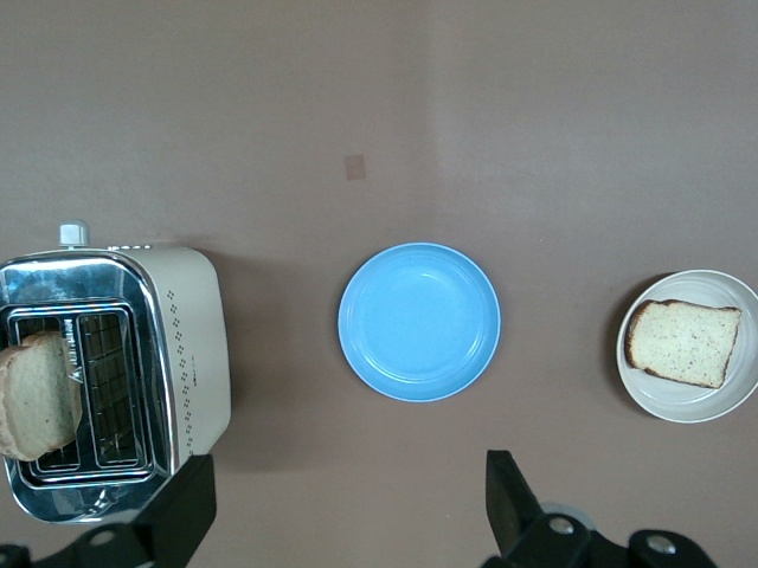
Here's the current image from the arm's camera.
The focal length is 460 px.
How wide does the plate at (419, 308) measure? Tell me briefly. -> In reality, the plate at (419, 308) is 7.9 in wide.
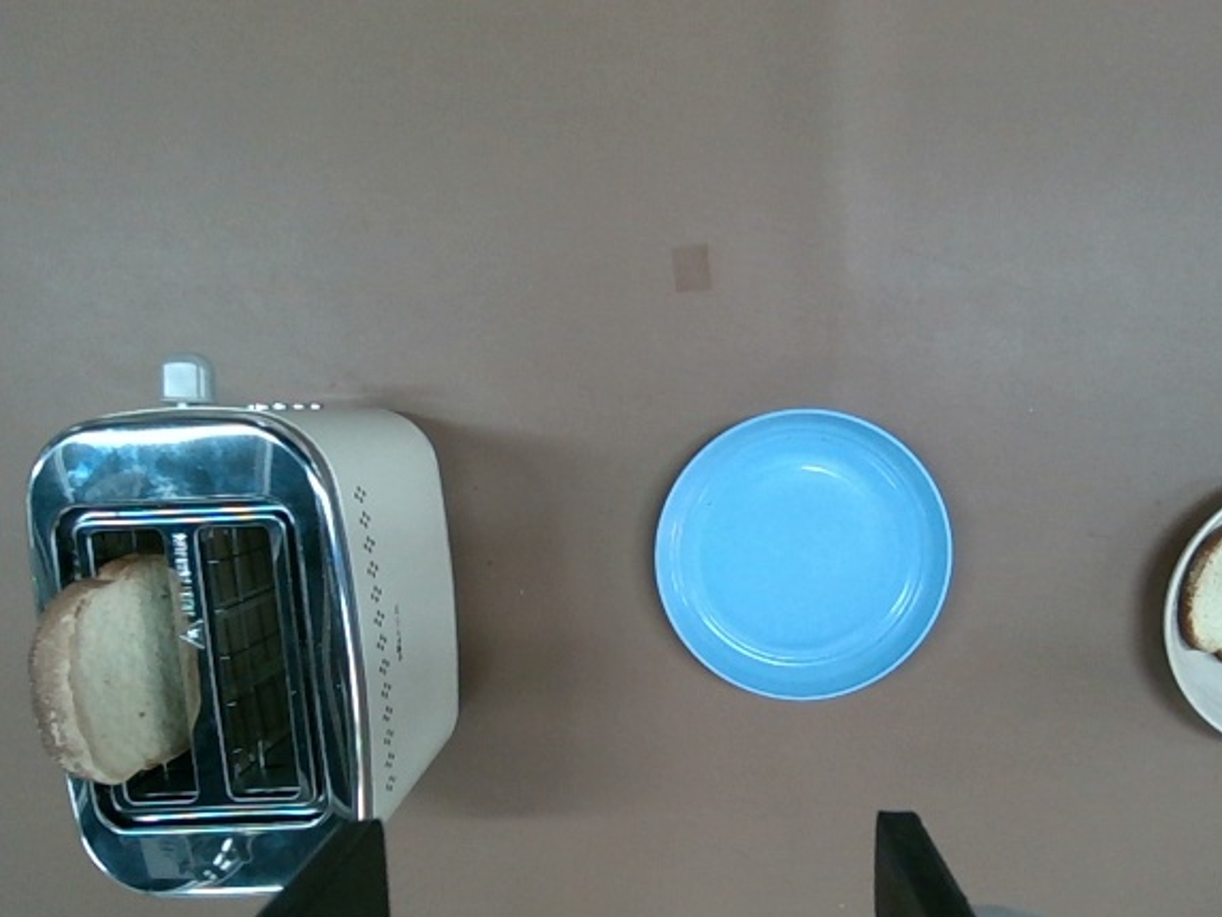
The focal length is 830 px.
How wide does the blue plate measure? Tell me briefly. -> In reality, the blue plate is 7.8 in wide.
